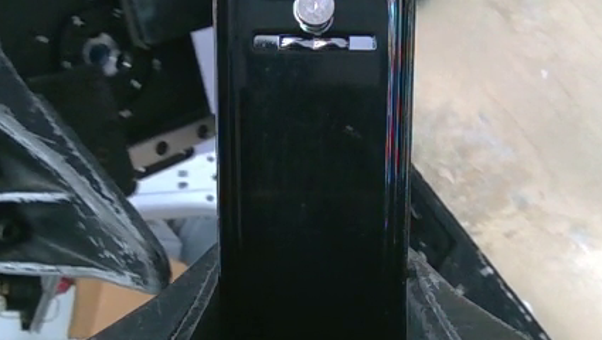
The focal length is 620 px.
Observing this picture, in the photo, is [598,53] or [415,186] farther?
[415,186]

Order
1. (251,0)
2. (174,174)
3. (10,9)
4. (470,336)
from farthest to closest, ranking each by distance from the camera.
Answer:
(174,174), (10,9), (251,0), (470,336)

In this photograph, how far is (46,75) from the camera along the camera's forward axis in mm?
209

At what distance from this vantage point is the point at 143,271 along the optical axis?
153mm

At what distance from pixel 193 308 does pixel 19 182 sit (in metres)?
0.109

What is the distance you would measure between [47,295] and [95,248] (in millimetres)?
1559

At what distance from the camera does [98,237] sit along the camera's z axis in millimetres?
163

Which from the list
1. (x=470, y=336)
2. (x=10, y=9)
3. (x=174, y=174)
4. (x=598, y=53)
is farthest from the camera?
(x=174, y=174)

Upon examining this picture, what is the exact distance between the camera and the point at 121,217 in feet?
0.501

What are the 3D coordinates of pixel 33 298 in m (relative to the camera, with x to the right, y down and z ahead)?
(-0.699, 0.335, 1.619)

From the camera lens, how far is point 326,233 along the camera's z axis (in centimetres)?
11.3

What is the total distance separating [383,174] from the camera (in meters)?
0.113

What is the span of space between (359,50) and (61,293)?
162.0 cm

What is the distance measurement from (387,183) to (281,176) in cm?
2.0

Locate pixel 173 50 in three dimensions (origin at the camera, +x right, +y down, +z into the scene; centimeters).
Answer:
(-5.1, -4.8, 24.7)

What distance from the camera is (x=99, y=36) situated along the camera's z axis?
0.228m

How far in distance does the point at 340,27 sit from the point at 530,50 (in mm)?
440

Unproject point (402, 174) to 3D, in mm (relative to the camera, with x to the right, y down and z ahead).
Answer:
(19, 1, 114)

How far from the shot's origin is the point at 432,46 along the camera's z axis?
0.596 meters

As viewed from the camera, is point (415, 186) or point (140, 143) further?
point (415, 186)

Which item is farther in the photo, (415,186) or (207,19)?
(415,186)

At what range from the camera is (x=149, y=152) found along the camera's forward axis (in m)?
0.241

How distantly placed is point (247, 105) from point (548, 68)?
43.6 cm
